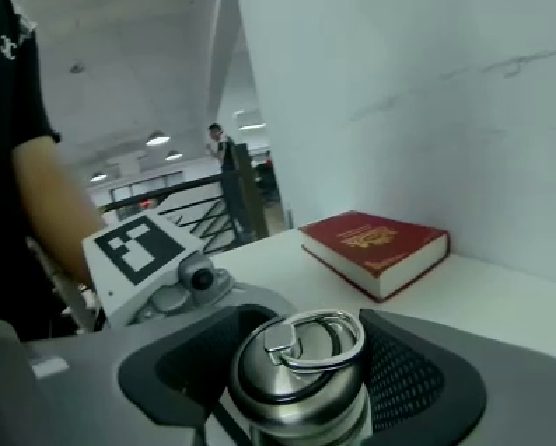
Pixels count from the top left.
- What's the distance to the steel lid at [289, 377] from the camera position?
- I'd say 7 centimetres.
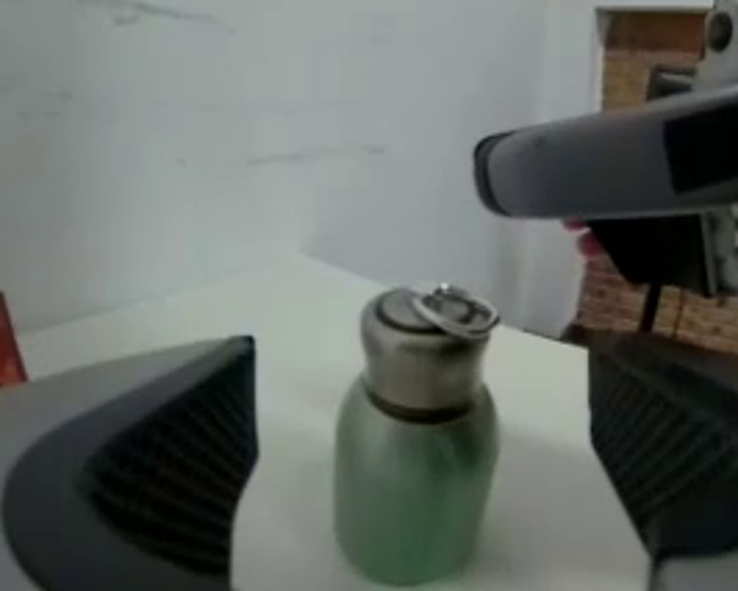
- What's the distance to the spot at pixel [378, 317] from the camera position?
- I'd say 16 centimetres.
